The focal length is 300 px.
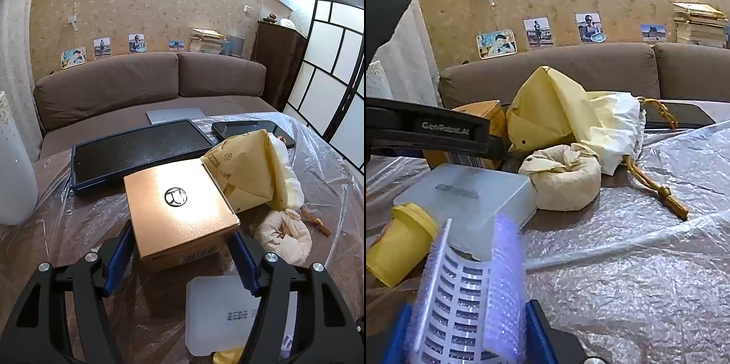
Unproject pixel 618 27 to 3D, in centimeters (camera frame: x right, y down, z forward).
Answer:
(38.9, -76.6, 133.5)

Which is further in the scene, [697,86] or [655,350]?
[697,86]

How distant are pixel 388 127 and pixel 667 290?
0.478ft

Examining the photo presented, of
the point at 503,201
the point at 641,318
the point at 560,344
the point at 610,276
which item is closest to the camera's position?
the point at 560,344

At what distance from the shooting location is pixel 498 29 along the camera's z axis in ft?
4.396

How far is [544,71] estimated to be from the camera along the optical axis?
22.4cm

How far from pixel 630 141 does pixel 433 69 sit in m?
1.286

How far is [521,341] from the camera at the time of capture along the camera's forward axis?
9.2 cm

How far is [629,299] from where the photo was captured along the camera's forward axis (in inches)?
4.99

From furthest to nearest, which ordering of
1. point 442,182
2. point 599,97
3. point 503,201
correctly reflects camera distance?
1. point 599,97
2. point 442,182
3. point 503,201

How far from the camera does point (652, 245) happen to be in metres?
0.154

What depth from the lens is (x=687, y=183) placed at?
0.201 metres

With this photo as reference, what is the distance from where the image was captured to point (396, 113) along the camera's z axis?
12.1 centimetres

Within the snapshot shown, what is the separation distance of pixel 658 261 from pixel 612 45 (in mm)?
1229

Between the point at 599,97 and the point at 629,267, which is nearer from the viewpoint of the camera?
the point at 629,267

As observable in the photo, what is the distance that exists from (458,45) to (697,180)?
1.460 meters

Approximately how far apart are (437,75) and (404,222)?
1.341 meters

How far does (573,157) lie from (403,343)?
0.151 meters

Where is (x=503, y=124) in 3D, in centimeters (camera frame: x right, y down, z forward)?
(-3.4, -4.7, 23.8)

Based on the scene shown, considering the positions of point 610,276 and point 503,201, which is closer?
point 610,276

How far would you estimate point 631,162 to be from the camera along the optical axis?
214mm

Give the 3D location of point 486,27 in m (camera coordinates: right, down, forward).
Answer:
(-0.249, -0.774, 1.337)

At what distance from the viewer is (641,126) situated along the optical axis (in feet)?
0.852
